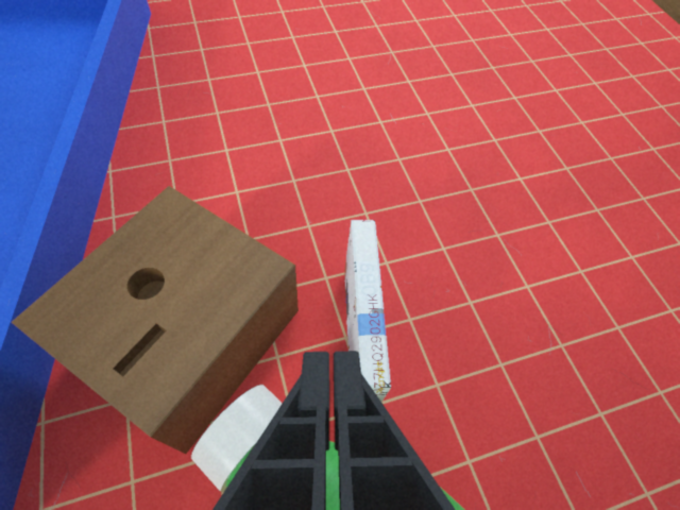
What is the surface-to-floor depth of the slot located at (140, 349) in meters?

around 0.006 m

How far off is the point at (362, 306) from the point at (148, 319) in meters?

around 0.071 m

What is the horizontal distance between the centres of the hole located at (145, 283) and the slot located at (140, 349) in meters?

around 0.023 m

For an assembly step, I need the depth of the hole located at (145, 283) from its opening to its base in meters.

around 0.010 m

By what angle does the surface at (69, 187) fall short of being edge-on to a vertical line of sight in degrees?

around 0°

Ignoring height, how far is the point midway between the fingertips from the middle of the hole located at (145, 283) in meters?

around 0.072 m

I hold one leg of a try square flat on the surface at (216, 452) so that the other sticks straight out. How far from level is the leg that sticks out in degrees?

around 56°

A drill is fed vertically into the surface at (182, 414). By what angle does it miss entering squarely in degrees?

around 90°

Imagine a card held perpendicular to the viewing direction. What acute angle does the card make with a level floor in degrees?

around 31°

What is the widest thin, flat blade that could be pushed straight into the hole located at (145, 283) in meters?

around 0.012 m

